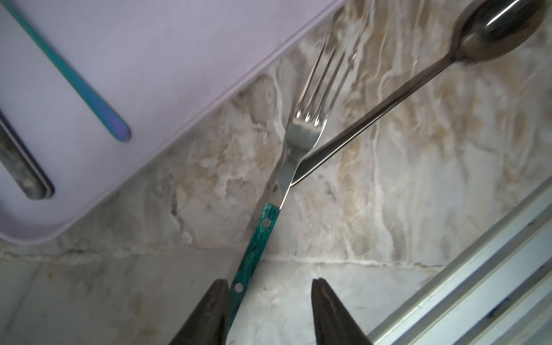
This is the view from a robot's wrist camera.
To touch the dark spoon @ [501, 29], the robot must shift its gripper 159 millimetres to the right, 113 millimetres up and 101 millimetres forward.
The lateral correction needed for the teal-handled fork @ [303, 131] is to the right.
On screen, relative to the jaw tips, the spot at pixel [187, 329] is lower.
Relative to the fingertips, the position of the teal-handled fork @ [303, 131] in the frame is higher.
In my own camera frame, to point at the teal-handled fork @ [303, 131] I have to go up.
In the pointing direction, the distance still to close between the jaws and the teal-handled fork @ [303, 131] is 81 millimetres.
